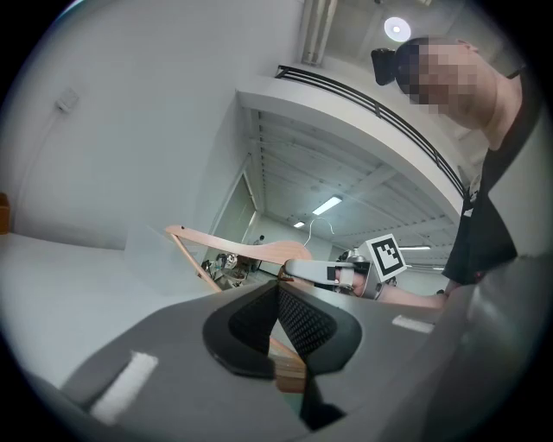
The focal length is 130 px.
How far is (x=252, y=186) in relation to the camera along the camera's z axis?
348.3 cm

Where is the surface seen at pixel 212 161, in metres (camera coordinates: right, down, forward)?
(-0.713, -0.644, 1.292)

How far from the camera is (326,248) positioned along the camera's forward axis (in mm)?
5766

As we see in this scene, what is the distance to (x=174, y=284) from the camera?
44.1 centimetres

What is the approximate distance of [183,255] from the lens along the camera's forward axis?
46.6 centimetres

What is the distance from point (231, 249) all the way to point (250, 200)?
4202mm

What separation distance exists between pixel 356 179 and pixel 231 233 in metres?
3.31

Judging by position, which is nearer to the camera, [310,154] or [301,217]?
[310,154]

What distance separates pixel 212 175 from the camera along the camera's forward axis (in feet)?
4.64

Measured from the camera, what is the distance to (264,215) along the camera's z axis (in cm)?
561.0

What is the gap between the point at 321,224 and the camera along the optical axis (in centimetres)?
494.4

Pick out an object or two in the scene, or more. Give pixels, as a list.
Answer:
- hanger (233, 250)

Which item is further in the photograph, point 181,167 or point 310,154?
point 310,154

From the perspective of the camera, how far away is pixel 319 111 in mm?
1027

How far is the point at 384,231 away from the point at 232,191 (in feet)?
14.81

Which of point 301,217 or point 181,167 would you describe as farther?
point 301,217

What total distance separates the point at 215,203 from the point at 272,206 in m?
3.64

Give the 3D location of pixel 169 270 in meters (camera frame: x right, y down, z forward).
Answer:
(-0.423, 0.203, 0.413)
